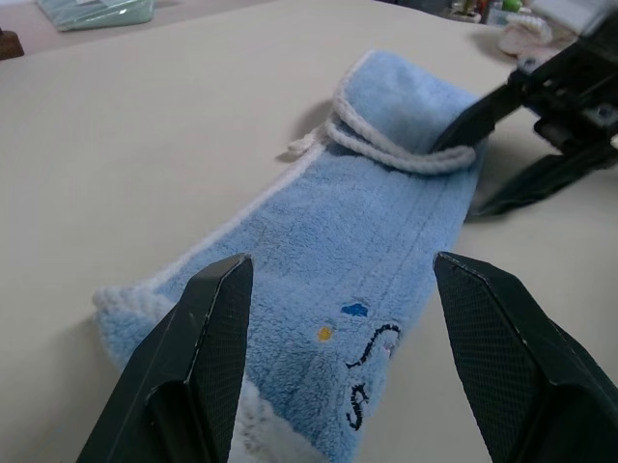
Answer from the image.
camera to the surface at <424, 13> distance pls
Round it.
approx. 66 centimetres
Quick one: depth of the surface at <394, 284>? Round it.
approx. 17 centimetres
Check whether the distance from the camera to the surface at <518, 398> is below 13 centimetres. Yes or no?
yes
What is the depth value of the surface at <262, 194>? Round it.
approx. 21 centimetres
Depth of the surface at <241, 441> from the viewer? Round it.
approx. 11 centimetres
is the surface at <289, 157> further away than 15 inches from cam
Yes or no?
no
